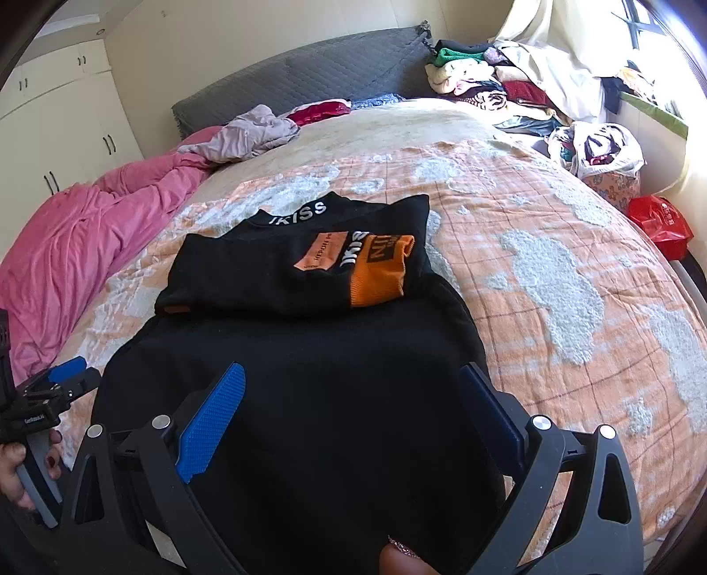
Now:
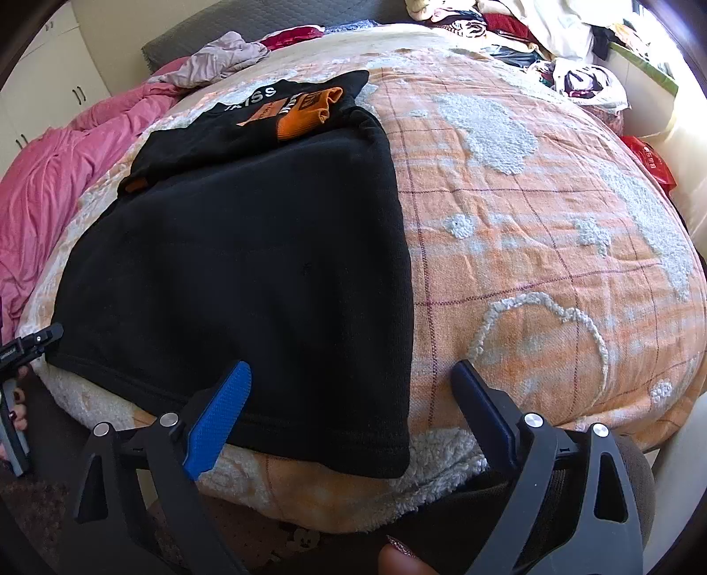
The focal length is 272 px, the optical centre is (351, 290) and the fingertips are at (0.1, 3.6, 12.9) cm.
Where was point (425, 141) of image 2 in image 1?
[512, 334]
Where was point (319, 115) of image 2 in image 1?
[399, 284]
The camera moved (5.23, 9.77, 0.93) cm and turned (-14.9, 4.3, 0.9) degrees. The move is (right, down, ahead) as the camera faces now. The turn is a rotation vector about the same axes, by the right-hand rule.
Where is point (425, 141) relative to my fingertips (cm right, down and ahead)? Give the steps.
Match in image 1: (512, 334)
Lens distortion: too large to triangulate
Estimated depth ≈ 18.2 cm
Right of the camera ≈ 5.7 cm
Down from the camera ≈ -11.5 cm
From the fingertips = (right, down, depth) - fingertips = (5.7, -11.5, 18.2) - (0.1, 3.6, 12.9) = (5.6, -15.1, 5.3) cm
Between the fingers? no
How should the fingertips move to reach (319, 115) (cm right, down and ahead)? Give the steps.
Match in image 1: (399, 284)
Lens distortion: too large to triangulate
Estimated depth ≈ 21.3 cm
Right of the camera ≈ -3.0 cm
Down from the camera ≈ -16.2 cm
From the fingertips = (right, down, depth) - fingertips = (-3.0, -16.2, 21.3) - (0.1, 3.6, 12.9) = (-3.1, -19.8, 8.4) cm
Between the fingers? no
